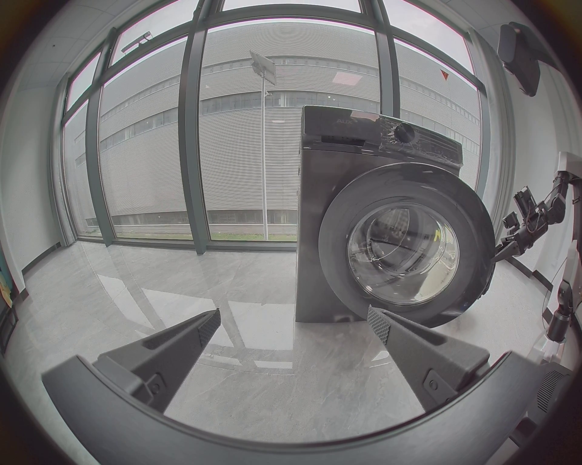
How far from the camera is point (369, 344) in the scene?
555 mm

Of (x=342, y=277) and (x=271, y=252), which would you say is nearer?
(x=342, y=277)

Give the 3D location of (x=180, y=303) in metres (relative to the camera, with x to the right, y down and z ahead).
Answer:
(-0.626, 0.405, 0.735)

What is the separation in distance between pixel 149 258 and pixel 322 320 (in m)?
1.485

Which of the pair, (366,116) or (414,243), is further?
(414,243)

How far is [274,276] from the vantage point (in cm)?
101.6

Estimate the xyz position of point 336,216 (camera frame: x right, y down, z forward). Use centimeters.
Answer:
(12.9, -4.5, 43.9)

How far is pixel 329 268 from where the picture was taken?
526 millimetres

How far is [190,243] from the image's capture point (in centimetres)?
130.5

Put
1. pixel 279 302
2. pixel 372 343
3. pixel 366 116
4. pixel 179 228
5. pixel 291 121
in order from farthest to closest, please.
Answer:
1. pixel 179 228
2. pixel 291 121
3. pixel 279 302
4. pixel 372 343
5. pixel 366 116

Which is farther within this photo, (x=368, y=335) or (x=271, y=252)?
(x=271, y=252)

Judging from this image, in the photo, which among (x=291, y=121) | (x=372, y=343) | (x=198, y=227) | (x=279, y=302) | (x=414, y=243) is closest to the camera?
(x=414, y=243)

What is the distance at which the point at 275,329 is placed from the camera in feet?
2.142

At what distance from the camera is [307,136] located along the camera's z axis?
37.1 cm

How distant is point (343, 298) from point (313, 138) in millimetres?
573

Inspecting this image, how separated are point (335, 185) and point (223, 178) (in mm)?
1011

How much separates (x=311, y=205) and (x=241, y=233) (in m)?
1.008

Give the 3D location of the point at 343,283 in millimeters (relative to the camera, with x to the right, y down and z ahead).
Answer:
(193, 190, 546)

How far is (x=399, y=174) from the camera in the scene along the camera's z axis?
0.397 m

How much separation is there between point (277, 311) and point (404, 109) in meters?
1.694

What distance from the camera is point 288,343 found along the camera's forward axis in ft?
1.924

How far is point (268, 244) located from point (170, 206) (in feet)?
3.165

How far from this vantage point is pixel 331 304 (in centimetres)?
61.1
